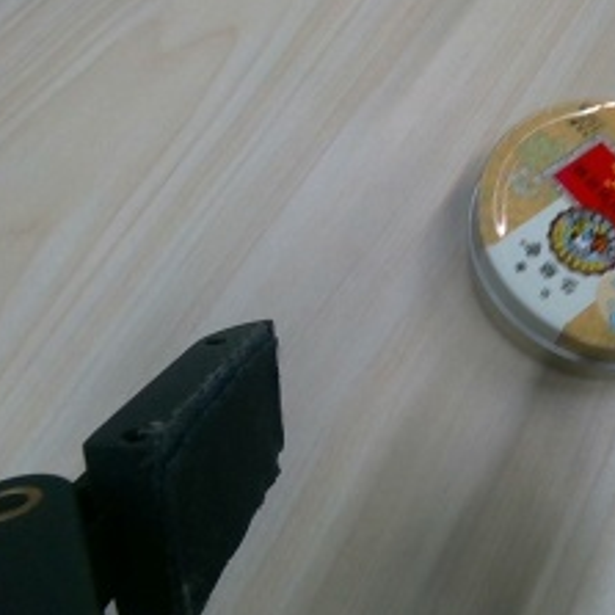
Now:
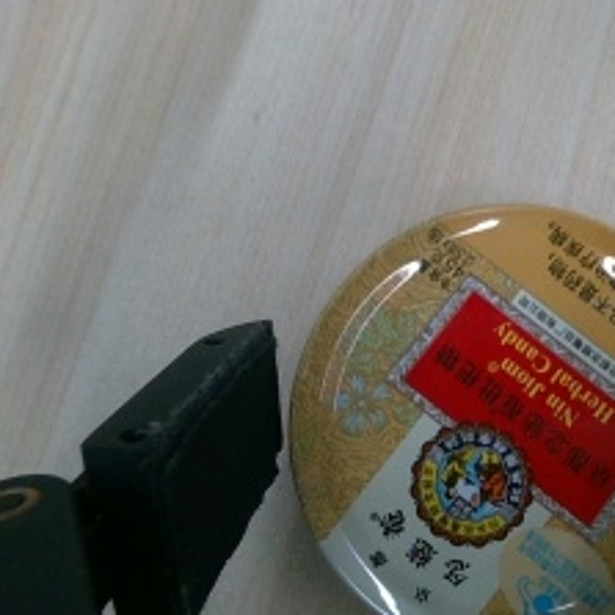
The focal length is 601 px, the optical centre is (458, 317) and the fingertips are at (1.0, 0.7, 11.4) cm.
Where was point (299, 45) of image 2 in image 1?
[497, 26]
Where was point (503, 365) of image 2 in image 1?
[614, 183]
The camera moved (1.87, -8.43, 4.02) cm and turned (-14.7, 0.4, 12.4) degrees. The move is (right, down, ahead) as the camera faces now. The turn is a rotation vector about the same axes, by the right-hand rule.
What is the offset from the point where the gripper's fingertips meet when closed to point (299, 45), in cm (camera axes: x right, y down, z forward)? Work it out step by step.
Same point in image 1: (497, 26)
Lens distortion: small
Corrected for the turn = (497, 26) rotated by (14.7, -0.4, -12.4) degrees = (406, -197)
Disparity in y = -197 - 45 = -242 px
Pixels from centre = -197 - 317 = -514 px
Depth = (focal length * move down - pixels from centre * move ahead) / disparity = (601 * (-8.43) - (-514) * 4.02) / (-242) = (-5066.43 - (-2066.28)) / (-242) = -3000.15 / (-242) = 12.4 cm
Right of the camera = (x - centre x) * depth / focal length = (299 - 458) * 12.4 / 601 = -3.3 cm
Down from the camera = (y - centre y) * depth / focal length = (45 - 317) * 12.4 / 601 = -5.6 cm
Offset = (right, down, depth) - fingertips = (-3.3, -5.6, 12.4) - (1.0, 0.7, 11.4) = (-4.3, -6.3, 1.0) cm
Would closing now pinch that exact spot? no
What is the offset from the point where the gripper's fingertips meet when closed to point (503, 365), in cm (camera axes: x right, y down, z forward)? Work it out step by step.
Same point in image 1: (614, 183)
Lens distortion: small
Corrected for the turn = (614, 183) rotated by (14.7, -0.4, -12.4) degrees = (572, -26)
Disparity in y = -26 - 365 = -391 px
Pixels from centre = -26 - 317 = -343 px
Depth = (focal length * move down - pixels from centre * move ahead) / disparity = (601 * (-8.43) - (-343) * 4.02) / (-391) = (-5066.43 - (-1378.86)) / (-391) = -3687.57 / (-391) = 9.4 cm
Right of the camera = (x - centre x) * depth / focal length = (503 - 458) * 9.4 / 601 = 0.7 cm
Down from the camera = (y - centre y) * depth / focal length = (365 - 317) * 9.4 / 601 = 0.8 cm
Offset = (right, down, depth) - fingertips = (0.7, 0.8, 9.4) - (1.0, 0.7, 11.4) = (-0.3, 0.1, -2.0) cm
Would closing now pinch that exact spot? yes
